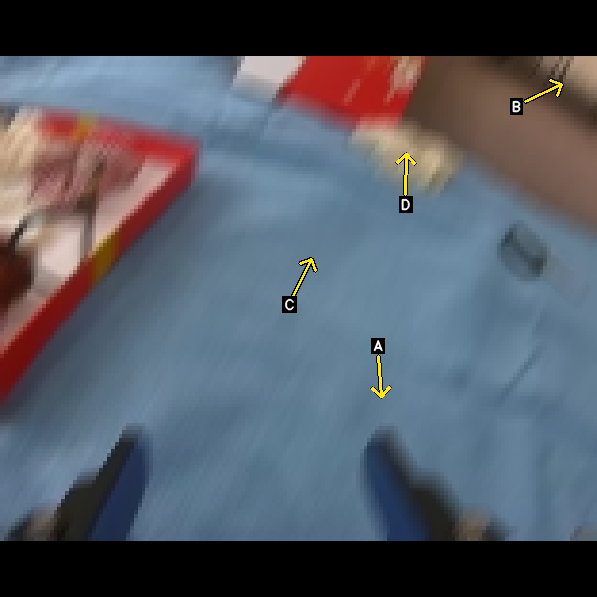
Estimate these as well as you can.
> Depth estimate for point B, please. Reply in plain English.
0.46 metres or so.
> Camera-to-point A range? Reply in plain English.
The depth is 0.25 metres.
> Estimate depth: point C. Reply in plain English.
Around 0.31 metres.
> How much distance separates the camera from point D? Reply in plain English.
Somewhere near 0.43 metres.
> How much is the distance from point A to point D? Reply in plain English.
Roughly 0.30 metres in a straight line.
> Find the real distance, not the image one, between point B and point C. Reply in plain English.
Estimated: 0.49 metres.
